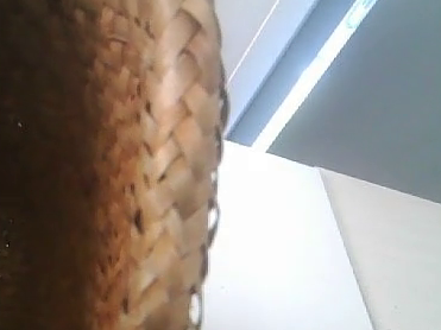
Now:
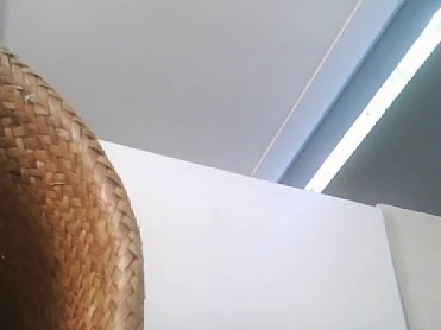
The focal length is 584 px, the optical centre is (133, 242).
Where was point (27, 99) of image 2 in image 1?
out of view
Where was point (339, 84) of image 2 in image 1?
[261, 75]
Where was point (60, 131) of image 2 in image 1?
out of view
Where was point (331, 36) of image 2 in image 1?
[256, 23]
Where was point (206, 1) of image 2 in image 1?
out of view
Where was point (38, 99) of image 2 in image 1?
out of view
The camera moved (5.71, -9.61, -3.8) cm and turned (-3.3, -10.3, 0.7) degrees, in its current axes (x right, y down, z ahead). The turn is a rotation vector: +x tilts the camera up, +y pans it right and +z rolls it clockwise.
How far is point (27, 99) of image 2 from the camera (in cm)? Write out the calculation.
Same point in image 1: out of view, so can't triangulate
Estimated depth ≈ 26.5 cm
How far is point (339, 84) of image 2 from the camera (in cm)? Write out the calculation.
Same point in image 1: (261, 75)
Lens distortion: small
With the camera's turn undone = (261, 75) rotated by (3.3, 10.3, -0.7) degrees = (378, 24)
Parallax in y = 24 - 84 = -60 px
Pixels from centre = 24 - 242 = -218 px
Depth = (focal length · move down - pixels from centre · move ahead) / parallax = (584 · (-9.61) - (-218) · (-3.8)) / (-60) = (-5612.24 - 828.4) / (-60) = -6440.64 / (-60) = 107.3 cm
